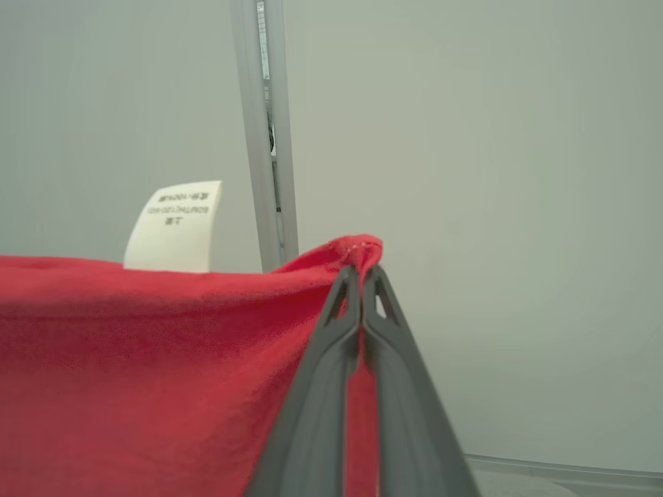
Q1. Which is the more distant of pixel (x=629, y=23) and pixel (x=0, y=31)?
A1. Pixel (x=0, y=31).

Q2. How far away from the viewer does pixel (x=177, y=110) sit, in inches? Roughly is fine. Write numbers in words.
A2. Twenty-five inches.

Q3. How far off is pixel (x=458, y=228) from whoever took this picture, in inches? Roughly is fine. Write numbers in words.
A3. Twenty-four inches.

Q4. I'm wondering how far pixel (x=629, y=23) is from pixel (x=438, y=202). I need it in inches. Roughly is fine. Write numbers in words.
A4. Fifteen inches.

